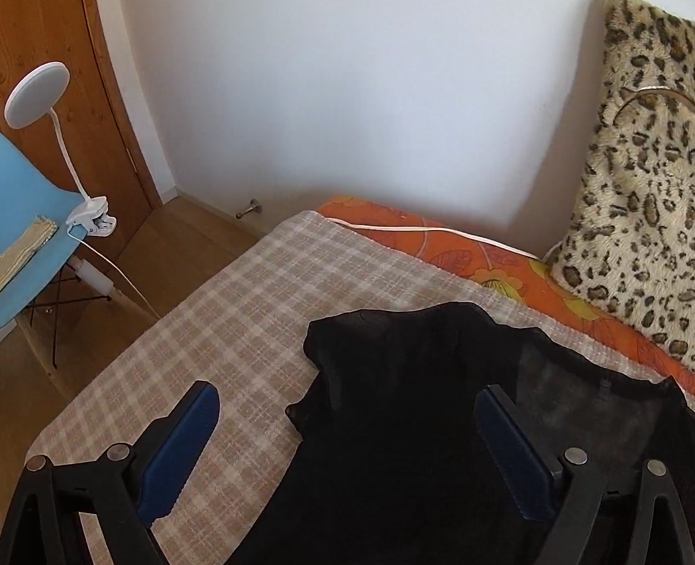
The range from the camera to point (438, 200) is 20.4 inches.
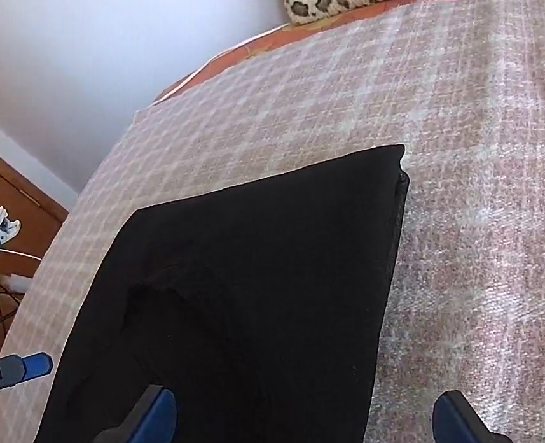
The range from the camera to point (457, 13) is 10.6 inches.
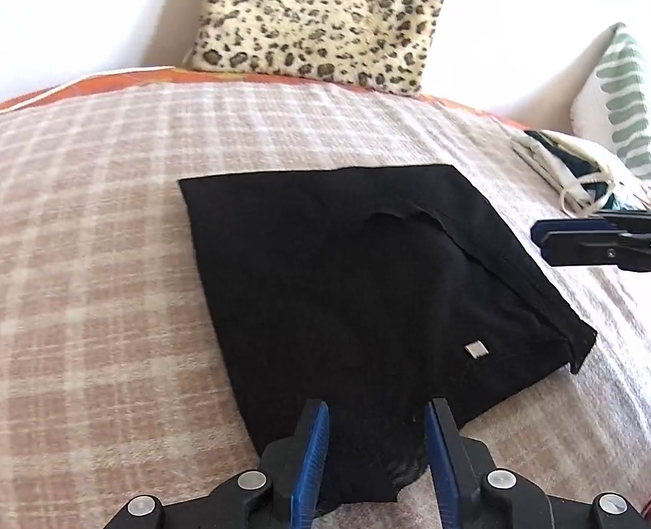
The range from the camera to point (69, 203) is 8.9 inches.
